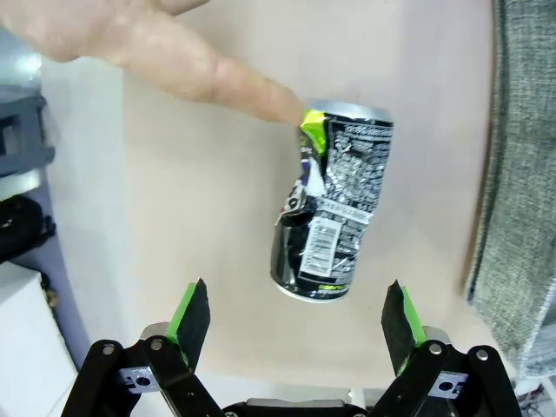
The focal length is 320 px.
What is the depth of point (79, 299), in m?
1.452
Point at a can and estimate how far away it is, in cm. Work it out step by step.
Pixel: (331, 204)
Edge pixels: (290, 192), (373, 211)
Size in the image = √((373 − 290)² + (211 − 192)²) = 85 px
Physical size ≈ 4.7 cm
Distance from the camera = focal length × physical size / size in the image = 320 × 4.7 / 85 = 17.7 cm
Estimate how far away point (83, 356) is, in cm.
163.9
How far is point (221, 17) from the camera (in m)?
0.173
